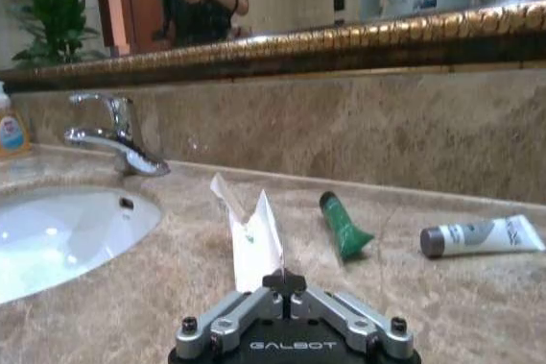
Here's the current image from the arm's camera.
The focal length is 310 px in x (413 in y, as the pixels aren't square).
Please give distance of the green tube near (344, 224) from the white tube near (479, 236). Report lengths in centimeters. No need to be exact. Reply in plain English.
The white tube near (479, 236) lies at a distance from the green tube near (344, 224) of about 13 centimeters.

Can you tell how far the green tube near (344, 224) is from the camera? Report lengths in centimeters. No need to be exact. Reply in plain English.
From the lens, the green tube near (344, 224) is about 33 centimeters away.

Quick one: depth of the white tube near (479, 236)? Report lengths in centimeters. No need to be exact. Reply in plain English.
The camera is separated from the white tube near (479, 236) by 30 centimeters.

